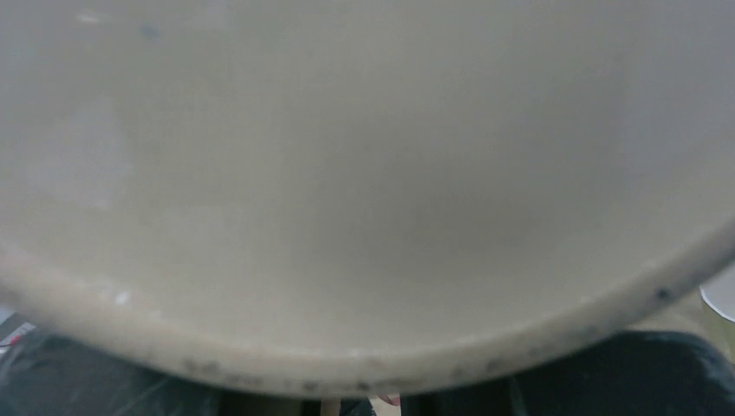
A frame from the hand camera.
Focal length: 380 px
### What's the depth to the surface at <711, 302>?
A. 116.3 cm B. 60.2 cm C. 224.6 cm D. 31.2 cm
D.

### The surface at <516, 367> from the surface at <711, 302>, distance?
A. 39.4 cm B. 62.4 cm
A.

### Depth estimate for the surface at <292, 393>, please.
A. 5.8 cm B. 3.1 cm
B.

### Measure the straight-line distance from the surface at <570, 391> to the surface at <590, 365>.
0.3 cm

